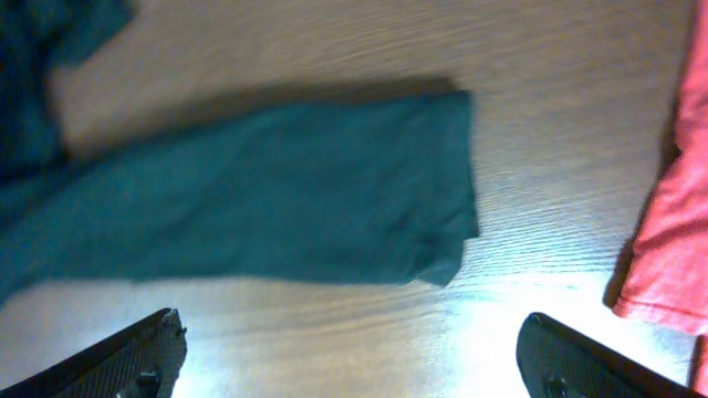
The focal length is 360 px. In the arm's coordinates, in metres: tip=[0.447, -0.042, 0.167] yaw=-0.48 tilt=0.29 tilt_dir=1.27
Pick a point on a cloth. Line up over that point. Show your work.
Cloth: at (662, 299)
Spot straight below the gripper: (364, 213)
Error right in the picture ≈ 0.213 m
Error up in the picture ≈ -0.060 m
Picture right, in the arm's axes = (cos(yaw), sin(yaw)) = (cos(-0.48), sin(-0.48)) = (0.887, -0.462)
Picture up, in the arm's axes = (-sin(yaw), cos(yaw)) = (0.462, 0.887)
Move = error right * picture right + error up * picture up = 0.213 * (0.887, -0.462) + (-0.060) * (0.462, 0.887) = (0.161, -0.152) m
New position = tip + move = (0.447, -0.042) + (0.161, -0.152) = (0.608, -0.194) m
Distance to move = sqrt(0.161^2 + (-0.152)^2) = 0.221 m
Lined up before moving (within 0.02 m)? 0.221 >= 0.02, so no
